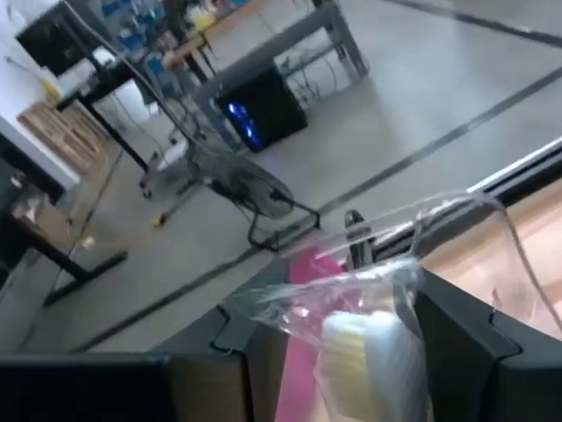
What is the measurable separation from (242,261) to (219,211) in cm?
62.8

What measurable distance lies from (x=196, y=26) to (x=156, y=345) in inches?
90.60

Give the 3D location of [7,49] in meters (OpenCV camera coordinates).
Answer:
(-3.088, -1.824, 4.479)

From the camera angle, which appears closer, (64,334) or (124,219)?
(64,334)

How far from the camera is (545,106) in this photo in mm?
1650

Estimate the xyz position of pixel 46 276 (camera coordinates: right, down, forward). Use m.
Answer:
(-1.948, 0.542, 3.256)

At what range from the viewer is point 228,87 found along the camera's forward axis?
2.685 meters

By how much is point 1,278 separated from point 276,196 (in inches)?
123.66

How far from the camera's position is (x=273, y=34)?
2936 millimetres

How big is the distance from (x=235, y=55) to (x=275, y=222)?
5.573 ft

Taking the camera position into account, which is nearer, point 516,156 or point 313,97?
point 516,156

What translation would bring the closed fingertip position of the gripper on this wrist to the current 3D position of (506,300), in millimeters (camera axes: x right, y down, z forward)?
(151, 47, 162)

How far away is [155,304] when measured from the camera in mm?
2135

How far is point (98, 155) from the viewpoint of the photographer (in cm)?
524.1

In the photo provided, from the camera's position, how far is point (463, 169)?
1.649m

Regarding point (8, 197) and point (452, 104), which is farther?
point (8, 197)

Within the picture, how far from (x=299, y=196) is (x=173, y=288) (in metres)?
0.872

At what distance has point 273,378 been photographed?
0.090 metres

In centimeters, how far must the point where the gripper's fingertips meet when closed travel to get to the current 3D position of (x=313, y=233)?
176.5

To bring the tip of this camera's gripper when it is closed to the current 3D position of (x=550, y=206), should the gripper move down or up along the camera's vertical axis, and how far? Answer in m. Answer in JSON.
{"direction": "up", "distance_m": 0.024}

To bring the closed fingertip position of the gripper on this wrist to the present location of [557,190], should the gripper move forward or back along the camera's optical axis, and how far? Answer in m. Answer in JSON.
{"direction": "forward", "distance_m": 0.204}

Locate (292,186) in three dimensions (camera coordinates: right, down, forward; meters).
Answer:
(0.072, -0.145, 2.308)

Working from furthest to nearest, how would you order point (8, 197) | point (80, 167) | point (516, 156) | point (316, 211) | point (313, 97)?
point (80, 167), point (313, 97), point (8, 197), point (316, 211), point (516, 156)

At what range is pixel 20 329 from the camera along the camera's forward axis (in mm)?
2758

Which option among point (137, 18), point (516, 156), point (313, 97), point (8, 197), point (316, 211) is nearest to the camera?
point (516, 156)

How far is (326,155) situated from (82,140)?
154.40 inches

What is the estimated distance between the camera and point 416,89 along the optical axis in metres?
2.380
